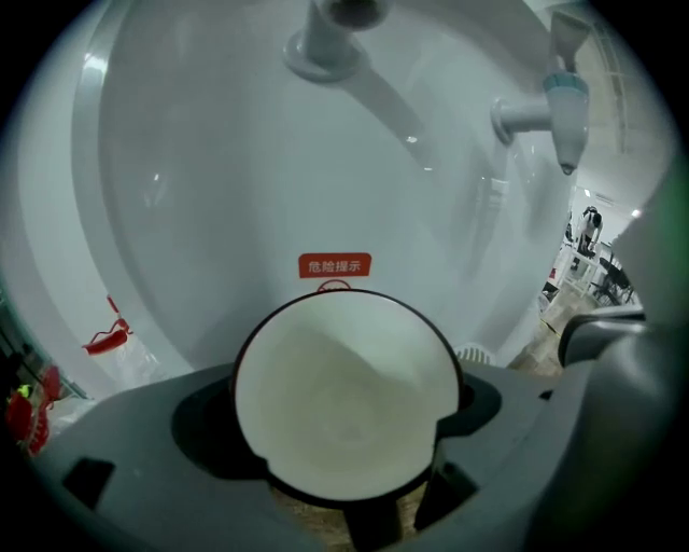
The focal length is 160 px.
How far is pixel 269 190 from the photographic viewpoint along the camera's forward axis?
100 mm
